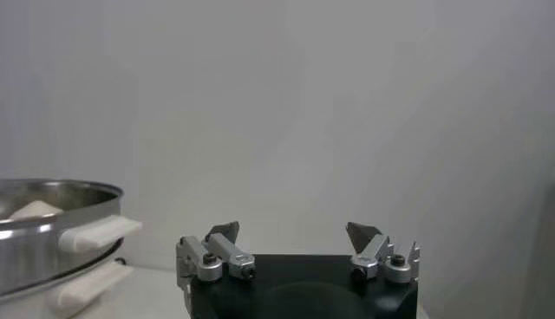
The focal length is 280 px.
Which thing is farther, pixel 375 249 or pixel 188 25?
pixel 188 25

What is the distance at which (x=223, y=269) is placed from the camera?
15.2 centimetres

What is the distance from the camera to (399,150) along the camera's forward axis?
0.576 metres

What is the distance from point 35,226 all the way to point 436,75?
663 mm

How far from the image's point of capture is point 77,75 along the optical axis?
66.5 centimetres

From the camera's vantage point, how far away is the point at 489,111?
0.547 metres

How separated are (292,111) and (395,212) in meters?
0.301

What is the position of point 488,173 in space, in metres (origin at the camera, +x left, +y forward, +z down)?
(-0.410, 0.554, 0.026)

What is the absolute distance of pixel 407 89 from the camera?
56.7 cm

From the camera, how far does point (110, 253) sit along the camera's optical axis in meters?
0.381

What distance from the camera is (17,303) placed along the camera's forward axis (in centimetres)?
28.4

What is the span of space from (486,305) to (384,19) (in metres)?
0.615

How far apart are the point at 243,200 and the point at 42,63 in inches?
23.03

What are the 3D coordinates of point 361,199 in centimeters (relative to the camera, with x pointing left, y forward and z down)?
(-16.8, 59.3, 8.2)

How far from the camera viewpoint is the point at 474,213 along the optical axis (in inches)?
22.17

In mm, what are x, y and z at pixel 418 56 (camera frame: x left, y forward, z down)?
(-274, 560, -207)

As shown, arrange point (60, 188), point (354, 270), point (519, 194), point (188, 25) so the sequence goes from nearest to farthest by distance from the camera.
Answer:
point (354, 270)
point (60, 188)
point (519, 194)
point (188, 25)

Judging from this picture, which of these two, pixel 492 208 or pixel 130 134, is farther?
pixel 130 134

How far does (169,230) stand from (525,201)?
0.748 m

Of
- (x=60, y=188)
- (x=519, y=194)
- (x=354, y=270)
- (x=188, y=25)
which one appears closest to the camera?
(x=354, y=270)

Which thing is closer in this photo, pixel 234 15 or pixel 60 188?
pixel 60 188

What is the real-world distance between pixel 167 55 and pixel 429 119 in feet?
1.894

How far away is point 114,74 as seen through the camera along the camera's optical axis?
654 millimetres
